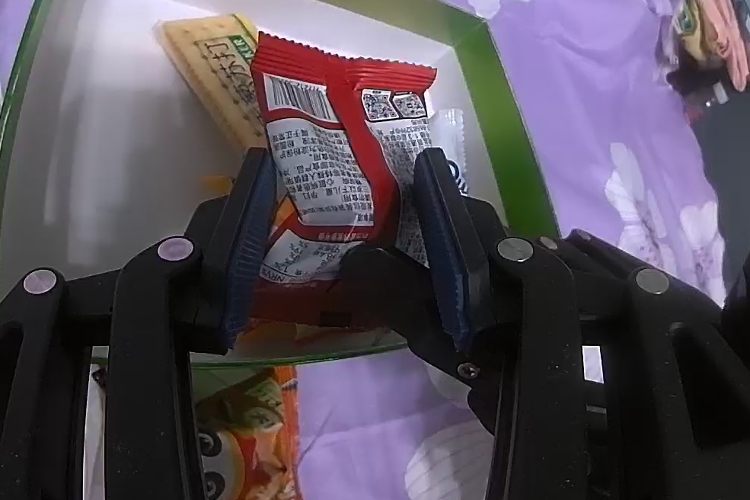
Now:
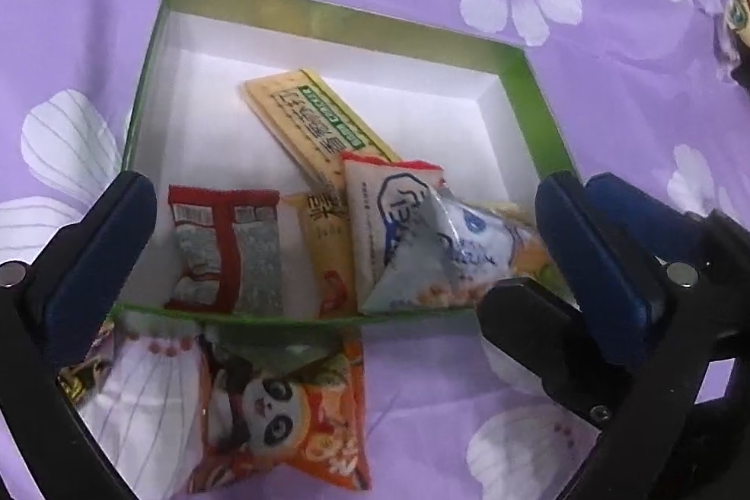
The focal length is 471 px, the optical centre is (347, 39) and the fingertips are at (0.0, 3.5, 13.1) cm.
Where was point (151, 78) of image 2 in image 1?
[48, 10]
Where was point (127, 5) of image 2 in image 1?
out of view
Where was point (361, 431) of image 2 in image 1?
[295, 466]
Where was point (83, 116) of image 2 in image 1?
out of view
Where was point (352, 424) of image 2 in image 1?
[289, 466]
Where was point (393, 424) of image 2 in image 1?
[325, 449]
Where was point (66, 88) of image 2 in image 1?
out of view
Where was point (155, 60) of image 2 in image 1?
out of view
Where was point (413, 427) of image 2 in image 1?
[345, 451]
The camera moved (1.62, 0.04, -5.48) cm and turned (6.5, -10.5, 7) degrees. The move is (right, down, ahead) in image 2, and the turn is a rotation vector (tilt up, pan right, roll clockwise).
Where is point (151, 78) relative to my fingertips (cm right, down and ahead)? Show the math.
Match in image 1: (48, 10)
Lens distortion: too large to triangulate
Depth by eye ≈ 23.9 cm
Right of the camera ≈ -10.6 cm
Down from the camera ≈ 2.1 cm
From the fingertips = (right, down, depth) - fingertips = (-10.6, 2.1, 23.9) - (0.0, 3.5, 13.1) = (-10.6, -1.4, 10.8) cm
Would the fingertips close on that exact spot? no
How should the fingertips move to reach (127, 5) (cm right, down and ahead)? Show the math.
Match in image 1: out of view, so can't triangulate
Depth by eye ≈ 31.9 cm
Right of the camera ≈ -16.2 cm
Down from the camera ≈ -2.5 cm
From the fingertips = (right, down, depth) - fingertips = (-16.2, -2.5, 31.9) - (0.0, 3.5, 13.1) = (-16.2, -6.0, 18.8) cm
Would the fingertips close on that exact spot? no
